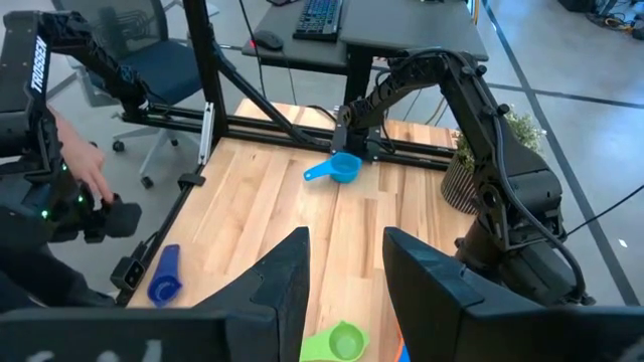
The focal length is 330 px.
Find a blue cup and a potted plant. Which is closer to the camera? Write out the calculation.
Blue cup: pixel (343, 165), depth ≈ 81.0 cm
Potted plant: pixel (457, 186), depth ≈ 73.3 cm
Depths: 73.3 < 81.0
Closer to the camera: potted plant
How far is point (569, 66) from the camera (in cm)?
330.1
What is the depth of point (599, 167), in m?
2.28
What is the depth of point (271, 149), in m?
0.86
